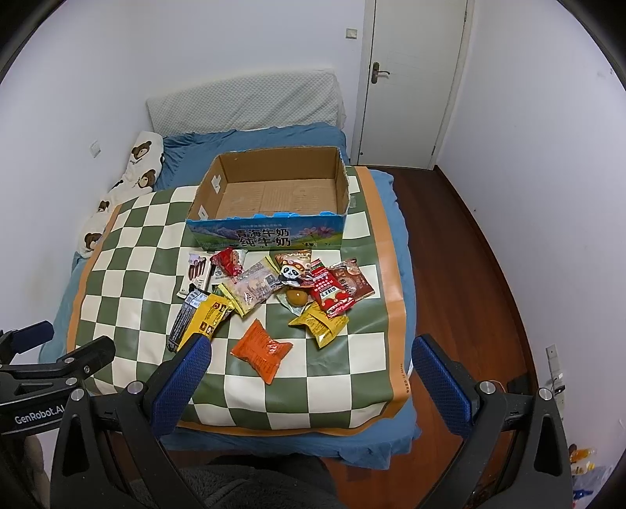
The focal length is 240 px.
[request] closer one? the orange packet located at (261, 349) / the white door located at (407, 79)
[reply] the orange packet
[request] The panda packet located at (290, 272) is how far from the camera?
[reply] approx. 18.8 inches
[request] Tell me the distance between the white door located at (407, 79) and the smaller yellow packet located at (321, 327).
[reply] approx. 80.2 inches
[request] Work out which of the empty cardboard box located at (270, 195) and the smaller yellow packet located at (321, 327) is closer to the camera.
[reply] the smaller yellow packet
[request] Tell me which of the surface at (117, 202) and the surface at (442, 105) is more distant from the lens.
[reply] the surface at (442, 105)
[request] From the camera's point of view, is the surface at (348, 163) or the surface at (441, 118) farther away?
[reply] the surface at (441, 118)
